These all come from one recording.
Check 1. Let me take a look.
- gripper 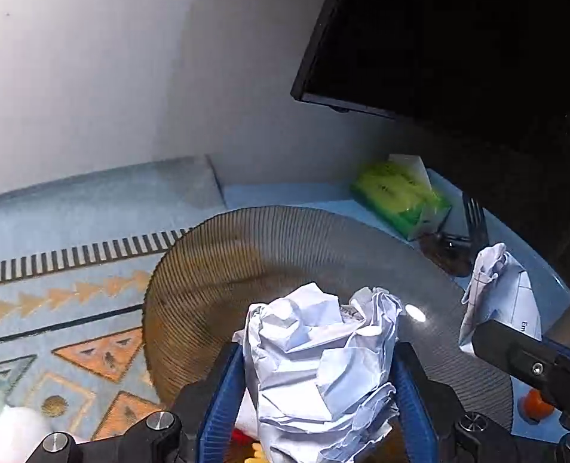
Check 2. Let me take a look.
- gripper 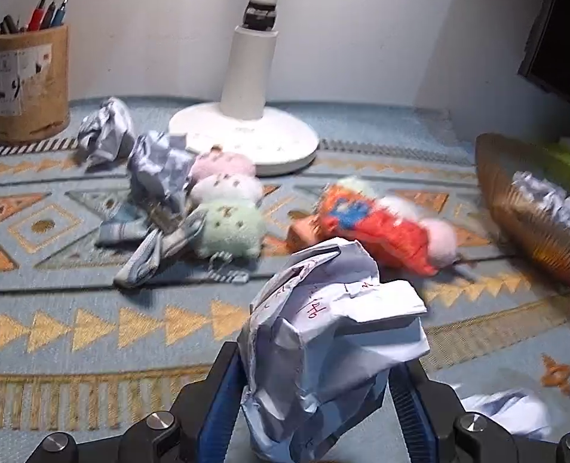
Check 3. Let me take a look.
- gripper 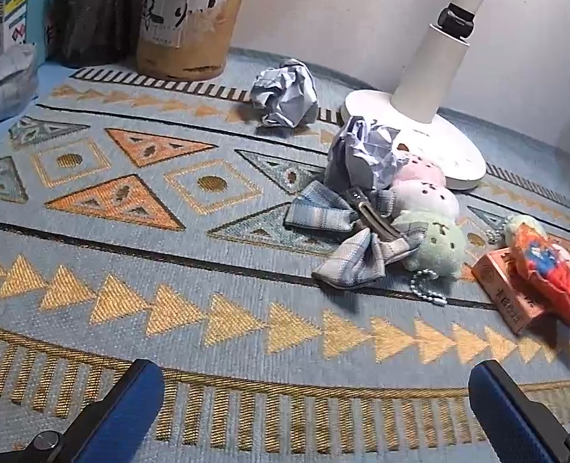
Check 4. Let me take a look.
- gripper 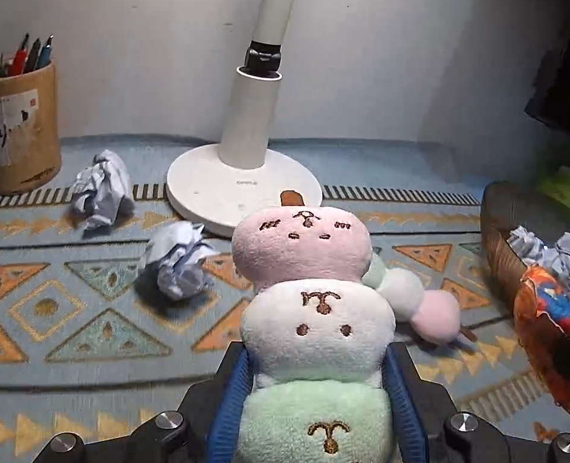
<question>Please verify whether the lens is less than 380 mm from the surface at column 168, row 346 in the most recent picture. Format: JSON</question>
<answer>{"value": true}</answer>
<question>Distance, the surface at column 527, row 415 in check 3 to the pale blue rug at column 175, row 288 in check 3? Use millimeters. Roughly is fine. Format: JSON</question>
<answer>{"value_mm": 151}</answer>
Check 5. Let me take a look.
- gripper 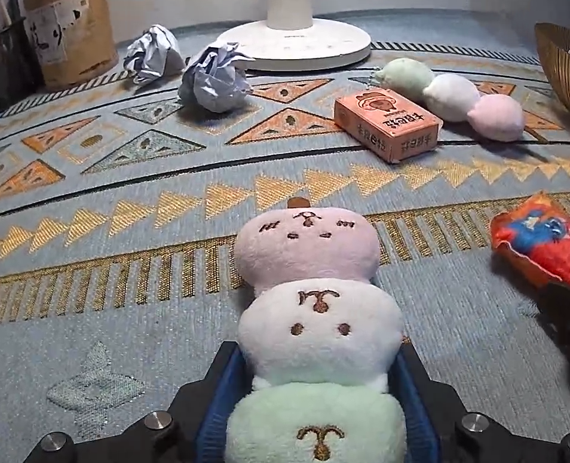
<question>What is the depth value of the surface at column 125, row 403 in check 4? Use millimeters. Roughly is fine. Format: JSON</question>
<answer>{"value_mm": 185}</answer>
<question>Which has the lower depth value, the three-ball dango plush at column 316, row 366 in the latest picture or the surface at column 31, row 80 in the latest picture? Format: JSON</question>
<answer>{"value": "three-ball dango plush at column 316, row 366 in the latest picture"}</answer>
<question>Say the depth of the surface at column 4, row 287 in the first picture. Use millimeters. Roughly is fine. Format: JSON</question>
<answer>{"value_mm": 244}</answer>
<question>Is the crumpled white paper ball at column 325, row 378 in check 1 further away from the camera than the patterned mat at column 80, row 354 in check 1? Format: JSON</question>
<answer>{"value": false}</answer>
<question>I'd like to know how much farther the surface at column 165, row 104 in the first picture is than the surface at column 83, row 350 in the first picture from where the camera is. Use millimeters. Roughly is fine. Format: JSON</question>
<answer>{"value_mm": 133}</answer>
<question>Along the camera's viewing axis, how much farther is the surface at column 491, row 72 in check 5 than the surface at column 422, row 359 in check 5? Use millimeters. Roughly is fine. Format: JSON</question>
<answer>{"value_mm": 206}</answer>
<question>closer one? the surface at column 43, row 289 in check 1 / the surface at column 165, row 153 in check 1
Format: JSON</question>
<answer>{"value": "surface at column 43, row 289 in check 1"}</answer>
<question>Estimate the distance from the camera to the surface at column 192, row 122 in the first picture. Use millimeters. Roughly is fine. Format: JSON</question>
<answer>{"value_mm": 397}</answer>
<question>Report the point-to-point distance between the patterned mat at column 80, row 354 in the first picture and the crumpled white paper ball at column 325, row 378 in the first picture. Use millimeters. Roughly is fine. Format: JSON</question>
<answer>{"value_mm": 217}</answer>
